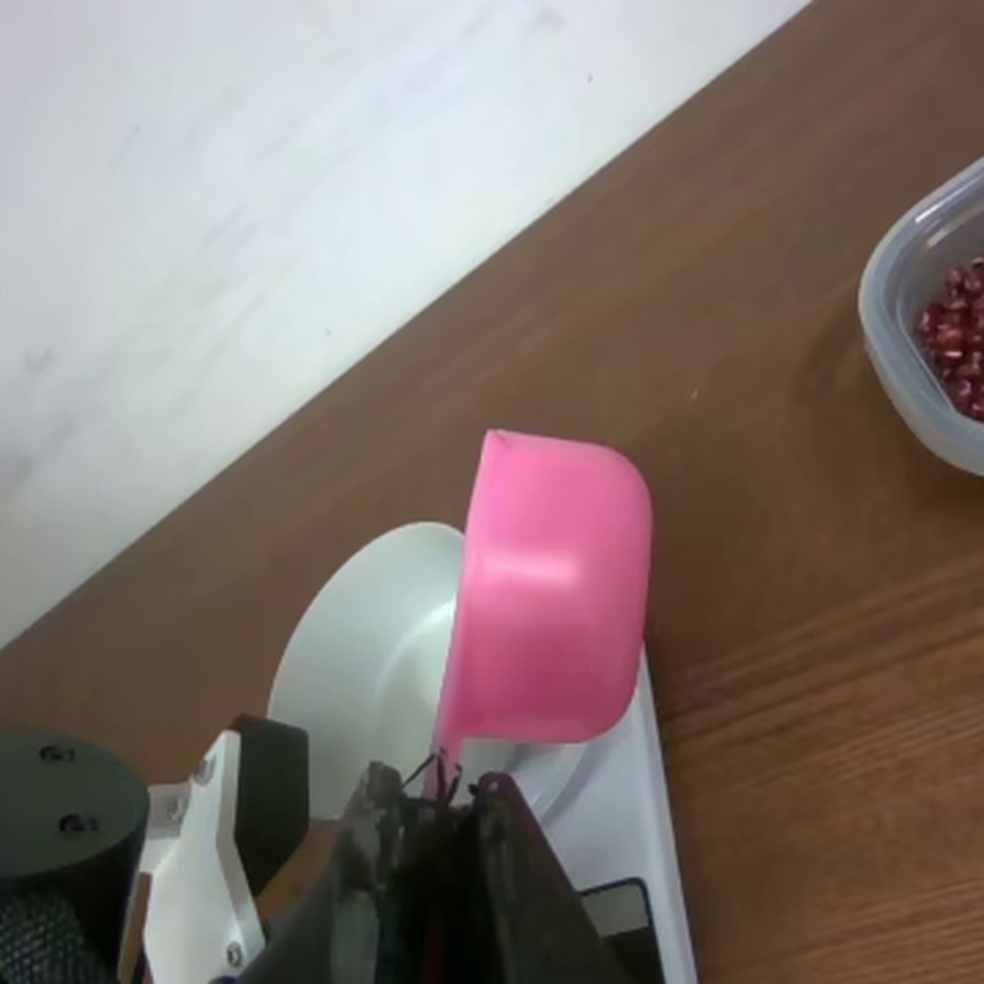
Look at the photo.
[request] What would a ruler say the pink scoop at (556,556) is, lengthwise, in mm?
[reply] It's 37 millimetres long.
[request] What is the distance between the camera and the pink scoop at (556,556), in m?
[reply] It's about 0.104 metres away.
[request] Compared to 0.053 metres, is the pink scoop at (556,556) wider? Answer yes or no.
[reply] No.
